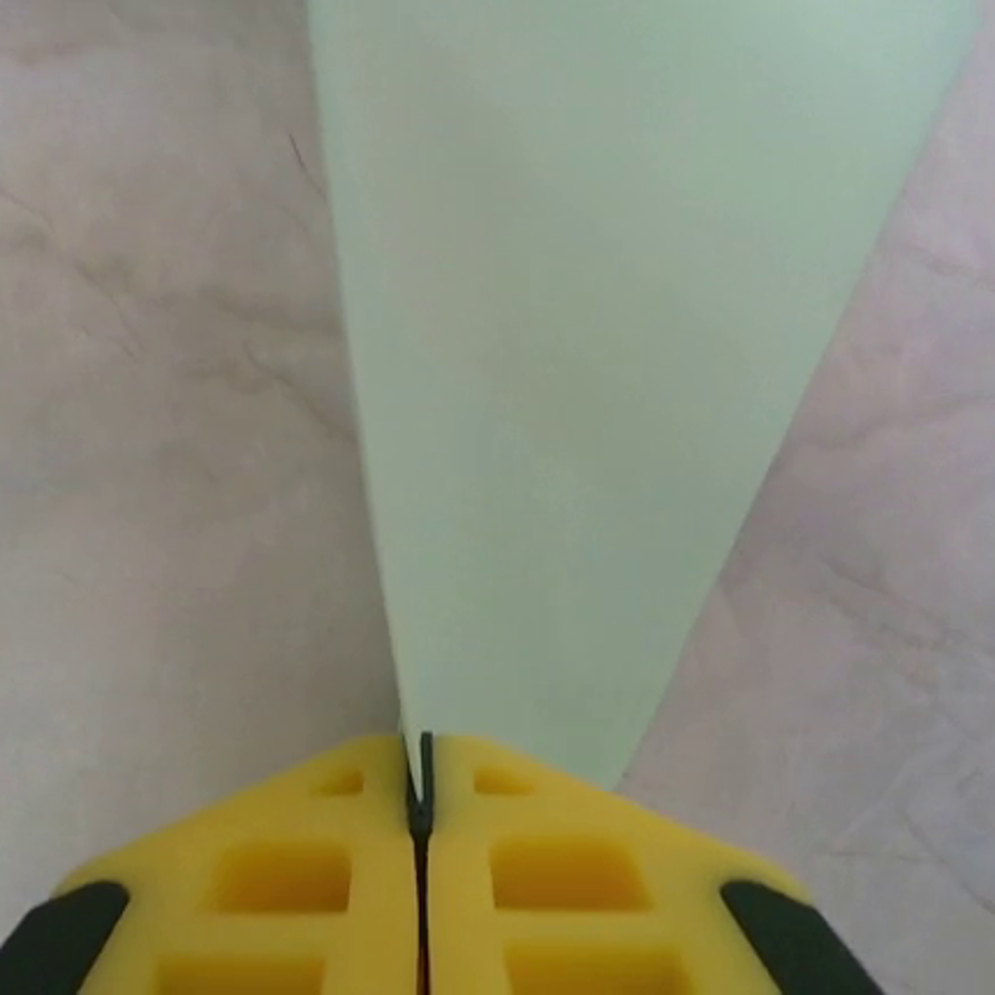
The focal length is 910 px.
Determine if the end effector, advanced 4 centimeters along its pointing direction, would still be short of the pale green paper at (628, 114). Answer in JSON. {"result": true}
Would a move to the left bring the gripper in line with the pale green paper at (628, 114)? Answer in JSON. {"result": false}
